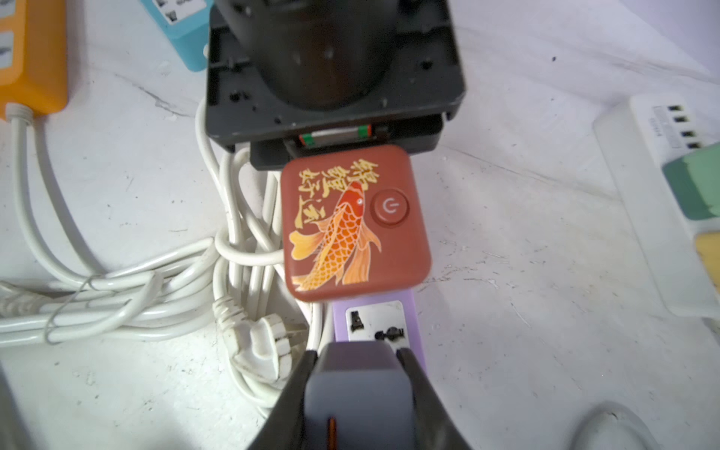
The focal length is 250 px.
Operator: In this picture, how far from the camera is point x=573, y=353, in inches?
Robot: It's about 7.0 inches away.
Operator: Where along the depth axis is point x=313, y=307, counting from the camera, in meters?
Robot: Looks like 0.152 meters.
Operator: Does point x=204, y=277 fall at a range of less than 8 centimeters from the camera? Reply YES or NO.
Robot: NO
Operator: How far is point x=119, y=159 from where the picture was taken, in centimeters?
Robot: Somewhere near 20.4 centimeters.
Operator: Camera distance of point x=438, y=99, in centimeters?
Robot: The depth is 9.1 centimeters.
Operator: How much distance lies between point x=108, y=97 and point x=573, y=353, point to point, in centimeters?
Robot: My estimate is 41.6 centimeters.
